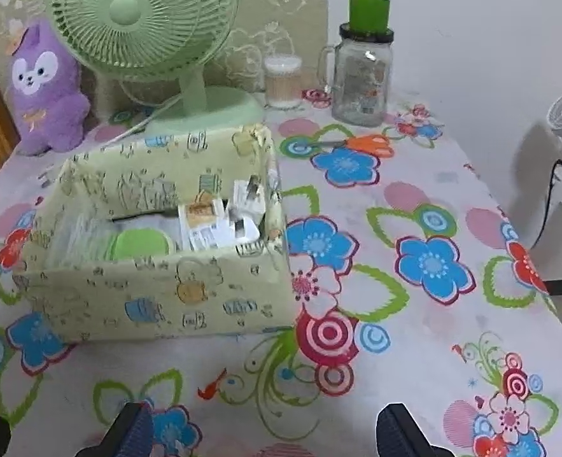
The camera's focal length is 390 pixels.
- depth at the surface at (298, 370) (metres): 0.278
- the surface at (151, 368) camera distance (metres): 0.279
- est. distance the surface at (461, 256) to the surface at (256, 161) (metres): 0.217
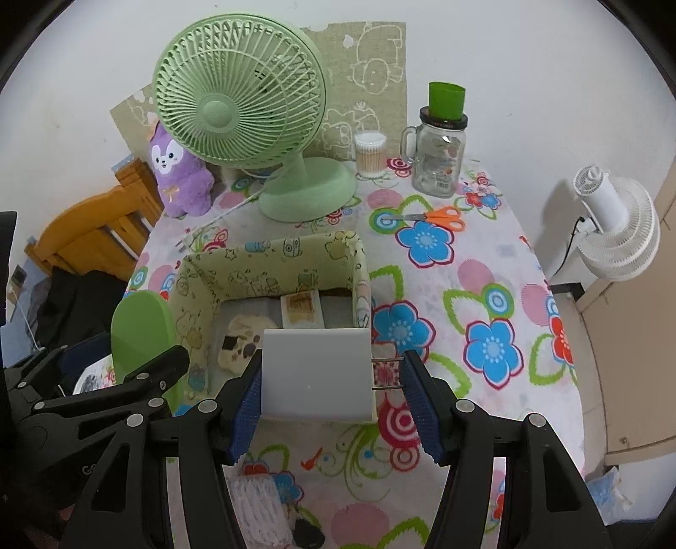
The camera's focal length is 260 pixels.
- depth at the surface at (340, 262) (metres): 0.254
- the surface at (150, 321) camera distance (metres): 0.140
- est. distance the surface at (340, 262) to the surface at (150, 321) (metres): 0.177
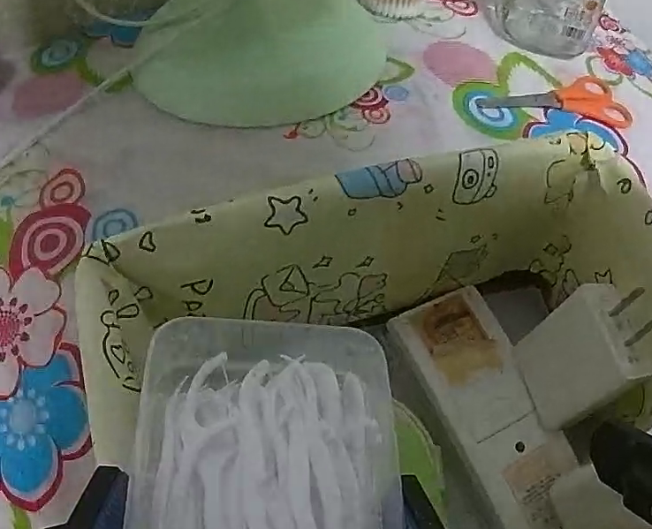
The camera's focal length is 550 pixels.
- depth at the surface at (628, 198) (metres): 0.178
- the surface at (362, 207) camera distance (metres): 0.169
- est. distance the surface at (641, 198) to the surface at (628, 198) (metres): 0.005
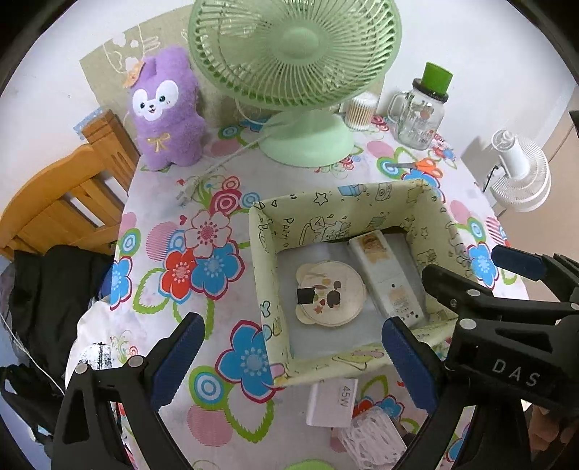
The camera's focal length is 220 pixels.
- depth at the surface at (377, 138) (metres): 0.375
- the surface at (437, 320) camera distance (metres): 0.205
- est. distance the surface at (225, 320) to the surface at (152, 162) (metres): 0.310
